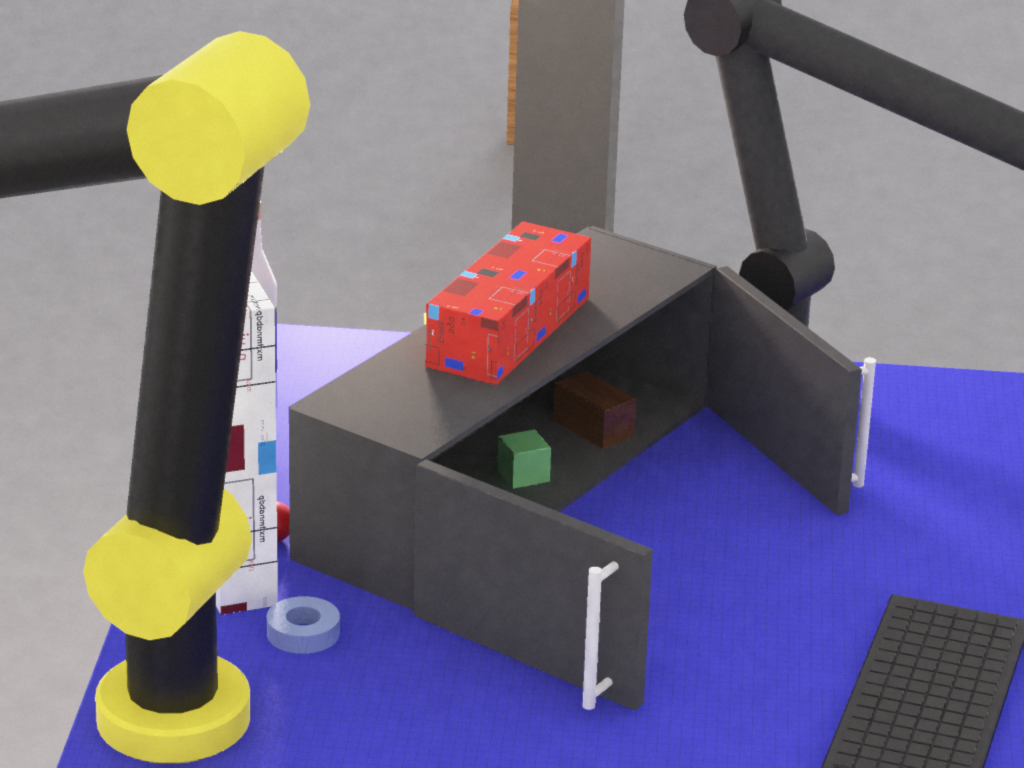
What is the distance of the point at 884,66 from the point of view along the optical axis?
2957 millimetres

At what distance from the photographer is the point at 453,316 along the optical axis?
110.70 inches

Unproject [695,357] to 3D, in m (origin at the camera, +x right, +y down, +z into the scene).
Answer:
(0.191, -0.028, 3.116)

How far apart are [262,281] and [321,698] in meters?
0.55

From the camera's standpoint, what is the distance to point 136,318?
17.000 feet

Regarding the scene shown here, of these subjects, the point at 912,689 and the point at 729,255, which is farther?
the point at 729,255

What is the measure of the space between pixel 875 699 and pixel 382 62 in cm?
376.6

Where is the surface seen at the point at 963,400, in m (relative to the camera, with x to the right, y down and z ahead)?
(0.477, 0.017, 3.169)

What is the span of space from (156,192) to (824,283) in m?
2.73

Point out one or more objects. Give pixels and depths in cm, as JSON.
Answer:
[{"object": "keyboard", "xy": [928, 688], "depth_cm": 266.3}, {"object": "box", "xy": [507, 303], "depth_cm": 282.4}]

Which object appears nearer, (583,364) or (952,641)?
(952,641)

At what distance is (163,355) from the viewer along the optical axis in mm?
2389

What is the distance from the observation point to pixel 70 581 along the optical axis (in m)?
4.43

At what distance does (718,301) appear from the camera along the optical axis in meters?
3.07

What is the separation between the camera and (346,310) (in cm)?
523.1

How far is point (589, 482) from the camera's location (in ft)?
9.78

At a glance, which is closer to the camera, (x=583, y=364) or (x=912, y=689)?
(x=912, y=689)

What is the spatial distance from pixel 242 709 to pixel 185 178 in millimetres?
525
